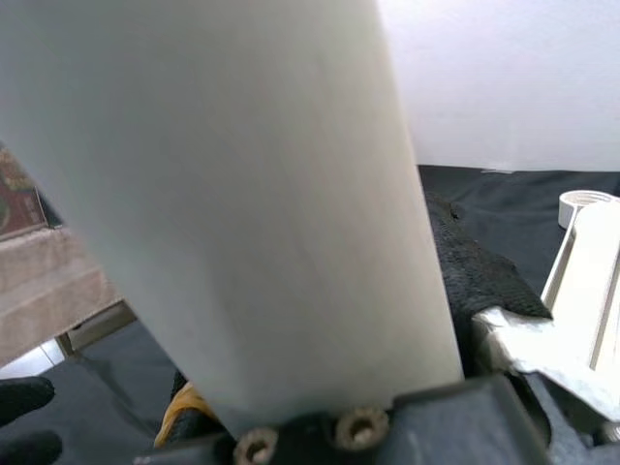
pixel (218, 451) z-depth: 6.6 centimetres.
pixel (541, 89) or pixel (293, 439) nearer camera: Pixel (293, 439).
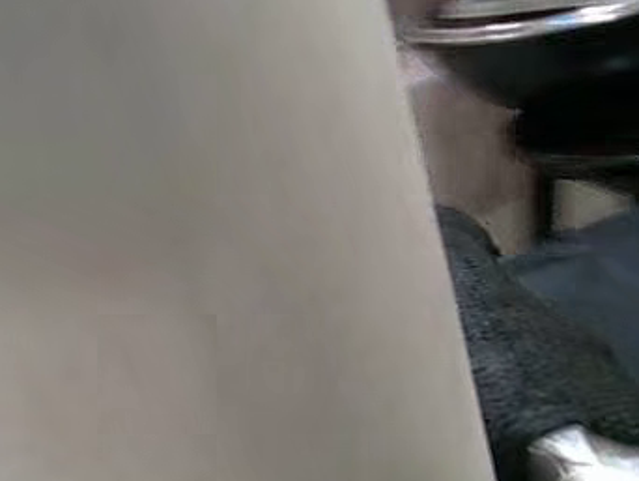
pixel (88, 244) z-depth: 4.6 centimetres.
pixel (621, 378) or pixel (169, 32) nearer camera: Pixel (169, 32).
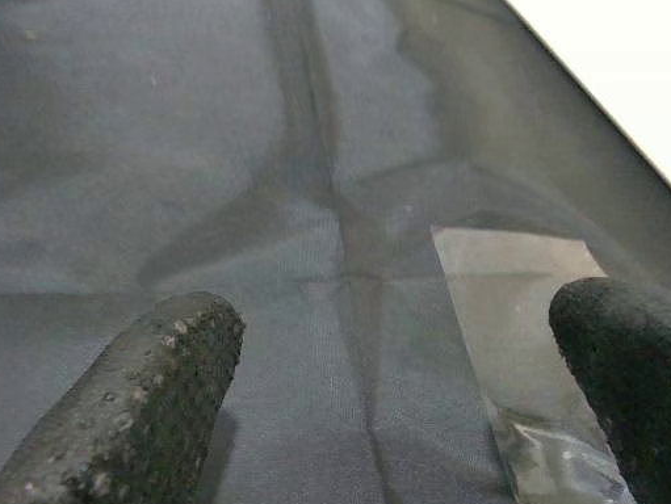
pixel (80, 45) z-depth: 22.0 centimetres.
pixel (331, 379) or pixel (599, 80) nearer camera: Pixel (331, 379).
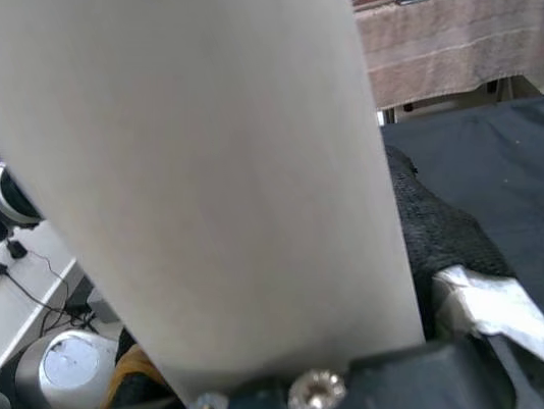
pixel (421, 46) z-depth: 80.8 centimetres.
pixel (343, 280) or pixel (34, 362) nearer camera: Pixel (343, 280).
